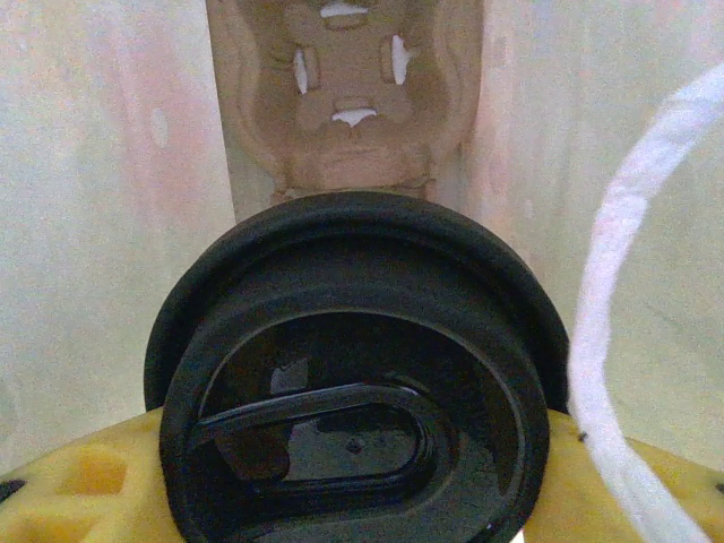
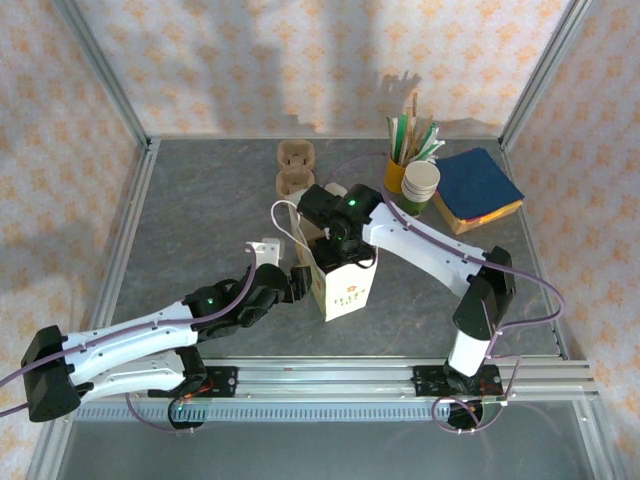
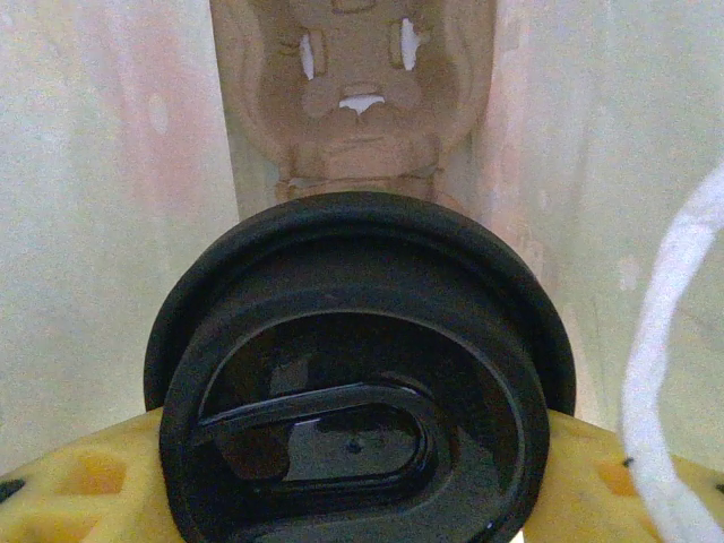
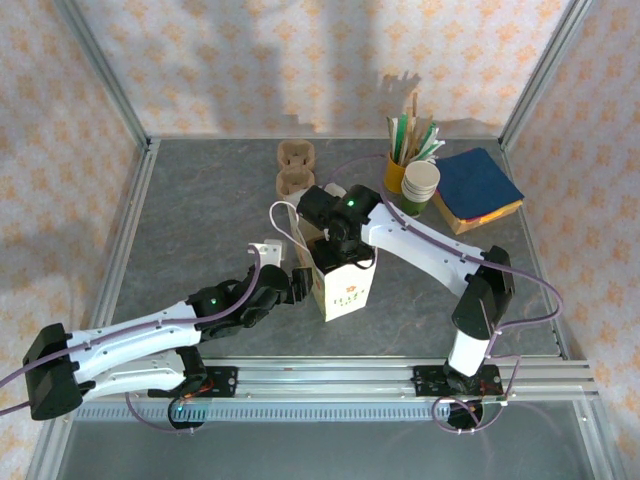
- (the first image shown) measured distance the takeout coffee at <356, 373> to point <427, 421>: 0.6 in.
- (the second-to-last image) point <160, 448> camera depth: 2.9 in.
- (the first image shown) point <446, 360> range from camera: 3.2 in.
